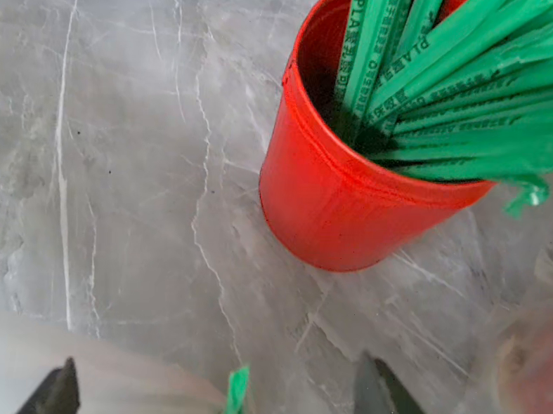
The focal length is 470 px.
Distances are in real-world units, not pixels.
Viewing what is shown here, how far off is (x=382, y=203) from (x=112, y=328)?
0.19m

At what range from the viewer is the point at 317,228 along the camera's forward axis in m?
0.27

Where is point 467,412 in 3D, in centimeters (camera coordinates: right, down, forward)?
(11.0, 11.1, 32.7)

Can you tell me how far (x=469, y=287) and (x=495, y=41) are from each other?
0.19m

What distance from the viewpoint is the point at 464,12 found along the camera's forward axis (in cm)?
20.5

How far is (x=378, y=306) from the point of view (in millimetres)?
336

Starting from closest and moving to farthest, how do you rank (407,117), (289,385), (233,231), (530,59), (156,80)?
(530,59), (407,117), (289,385), (233,231), (156,80)

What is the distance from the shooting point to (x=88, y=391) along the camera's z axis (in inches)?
5.06

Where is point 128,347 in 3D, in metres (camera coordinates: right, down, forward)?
(-0.094, 0.081, 0.304)

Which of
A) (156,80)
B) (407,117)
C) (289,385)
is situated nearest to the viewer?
(407,117)

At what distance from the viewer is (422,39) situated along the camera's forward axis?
22.1cm

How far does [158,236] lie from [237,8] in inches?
7.72

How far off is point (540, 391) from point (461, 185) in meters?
0.14

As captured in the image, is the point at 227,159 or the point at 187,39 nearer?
the point at 227,159

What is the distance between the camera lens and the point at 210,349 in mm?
312

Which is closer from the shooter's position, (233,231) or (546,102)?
(546,102)

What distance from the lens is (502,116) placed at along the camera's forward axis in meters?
0.21

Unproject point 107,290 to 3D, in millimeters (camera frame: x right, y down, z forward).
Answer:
(-113, 50, 311)

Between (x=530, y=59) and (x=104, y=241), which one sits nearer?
(x=530, y=59)

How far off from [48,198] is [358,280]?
220mm

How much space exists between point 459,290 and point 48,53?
1.132ft

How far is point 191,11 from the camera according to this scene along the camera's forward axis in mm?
382

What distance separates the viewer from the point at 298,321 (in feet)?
1.07
